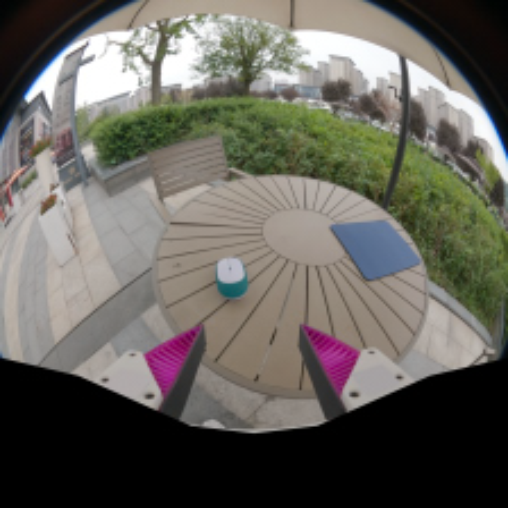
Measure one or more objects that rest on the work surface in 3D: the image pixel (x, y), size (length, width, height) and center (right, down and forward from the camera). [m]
1. teal and white mouse: [230, 273], [0.091, 0.057, 0.033], [-0.042, 0.045, 0.382] m

